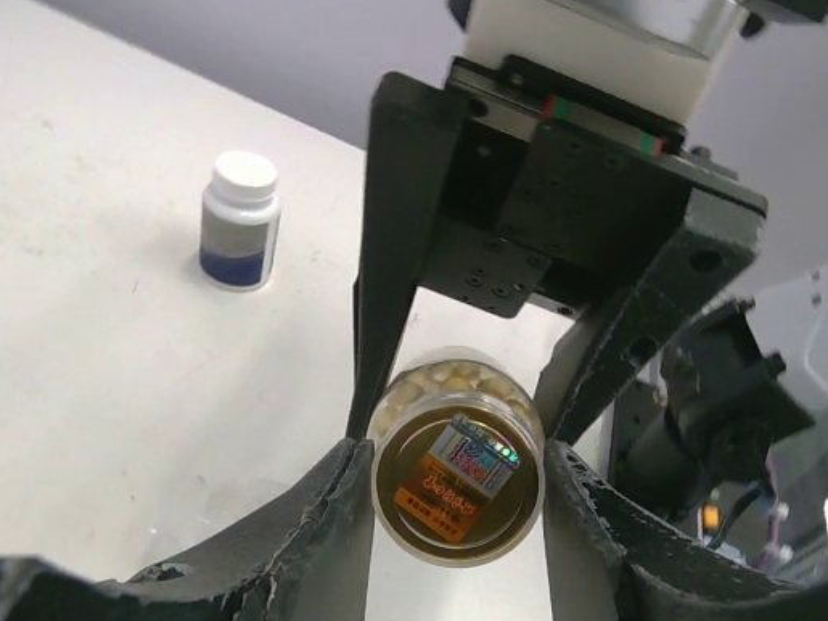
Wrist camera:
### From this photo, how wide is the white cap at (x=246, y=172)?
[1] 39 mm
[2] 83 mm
1

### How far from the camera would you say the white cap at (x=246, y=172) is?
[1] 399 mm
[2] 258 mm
1

